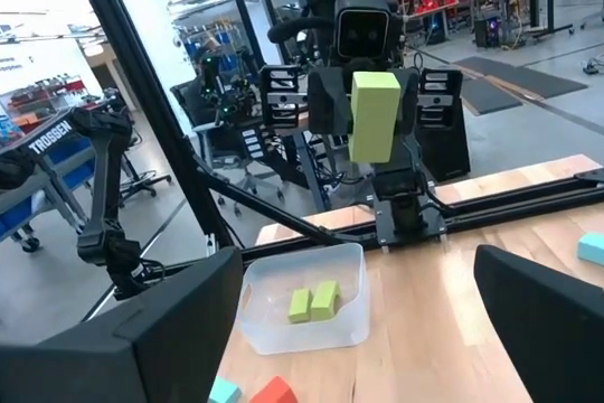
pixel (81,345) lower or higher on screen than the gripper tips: Lower.
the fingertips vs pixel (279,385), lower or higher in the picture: Higher.
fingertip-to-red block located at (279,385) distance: 39.3 cm.
